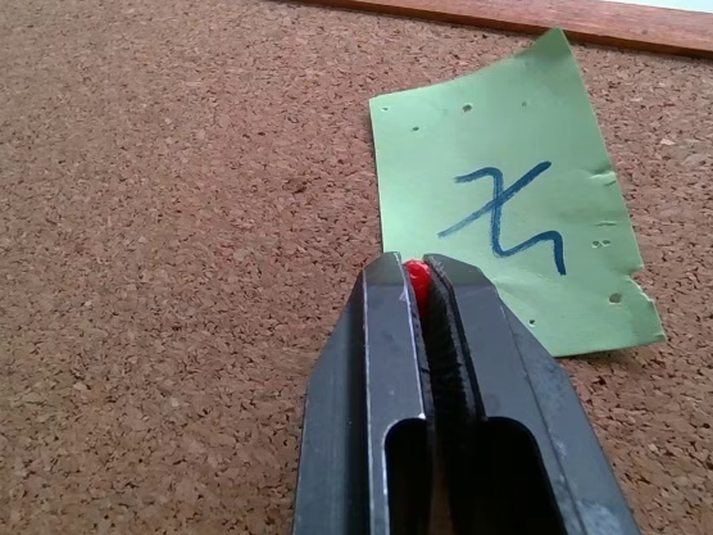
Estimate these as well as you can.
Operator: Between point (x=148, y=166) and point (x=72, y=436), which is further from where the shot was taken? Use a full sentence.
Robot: Of point (x=72, y=436) and point (x=148, y=166), the one sitting further away is point (x=148, y=166).
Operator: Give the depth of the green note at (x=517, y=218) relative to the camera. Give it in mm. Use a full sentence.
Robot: The z-distance from the camera to the green note at (x=517, y=218) is 112 mm.
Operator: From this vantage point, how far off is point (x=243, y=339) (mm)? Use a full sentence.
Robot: The depth of point (x=243, y=339) is 104 mm.
